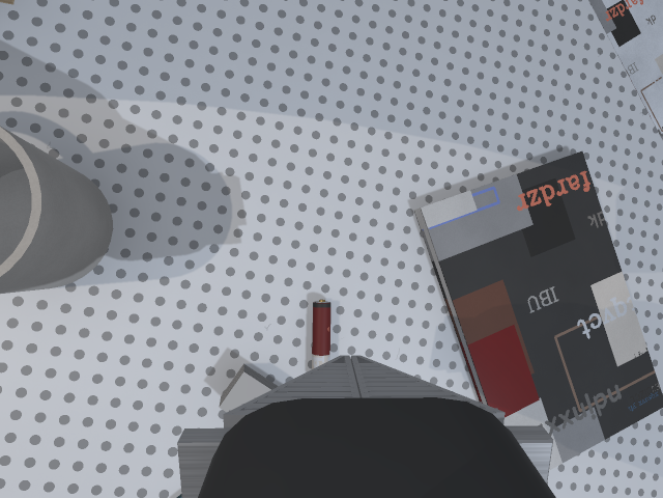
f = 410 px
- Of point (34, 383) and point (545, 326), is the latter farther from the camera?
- yes
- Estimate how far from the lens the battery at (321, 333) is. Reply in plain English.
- The battery at (321, 333) sits about 23 centimeters away.
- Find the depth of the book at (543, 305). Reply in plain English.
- About 26 centimeters.
